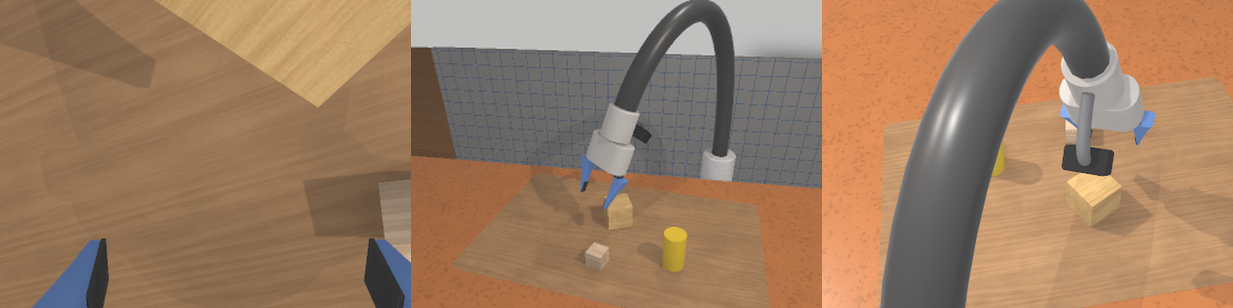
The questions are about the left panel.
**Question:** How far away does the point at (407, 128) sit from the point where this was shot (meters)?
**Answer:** approximately 0.218 meters

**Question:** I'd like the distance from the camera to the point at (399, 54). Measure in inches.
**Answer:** approximately 7.9 inches

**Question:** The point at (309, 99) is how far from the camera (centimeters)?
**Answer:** approximately 15.2 centimeters

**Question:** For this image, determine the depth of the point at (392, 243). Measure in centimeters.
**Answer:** approximately 21.3 centimeters

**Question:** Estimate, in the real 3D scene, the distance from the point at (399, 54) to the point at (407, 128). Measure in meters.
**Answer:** approximately 0.031 meters

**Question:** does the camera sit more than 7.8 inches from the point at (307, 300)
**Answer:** yes

